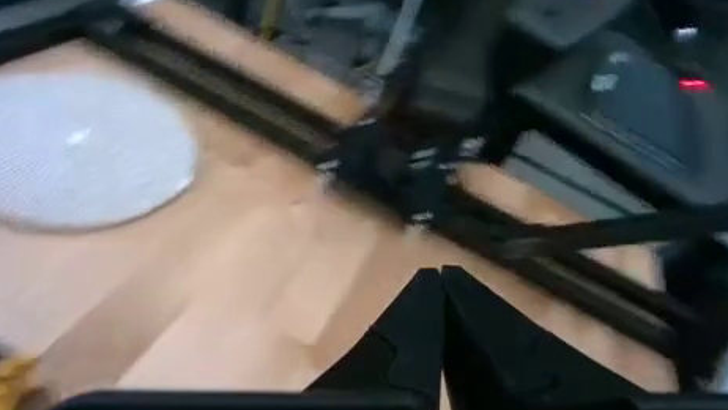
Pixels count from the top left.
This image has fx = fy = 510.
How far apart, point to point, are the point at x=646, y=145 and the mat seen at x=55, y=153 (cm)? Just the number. 68.4
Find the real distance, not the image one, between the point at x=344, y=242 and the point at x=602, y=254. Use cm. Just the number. 30.6
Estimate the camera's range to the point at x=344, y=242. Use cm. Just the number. 47.2
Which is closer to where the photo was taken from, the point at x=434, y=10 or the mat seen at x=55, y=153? mat seen at x=55, y=153
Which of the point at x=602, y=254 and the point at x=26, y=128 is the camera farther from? point at x=602, y=254
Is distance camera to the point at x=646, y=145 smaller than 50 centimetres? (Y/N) N
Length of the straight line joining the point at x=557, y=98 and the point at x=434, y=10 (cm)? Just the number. 22.1
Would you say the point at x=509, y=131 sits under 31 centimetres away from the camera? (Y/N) N
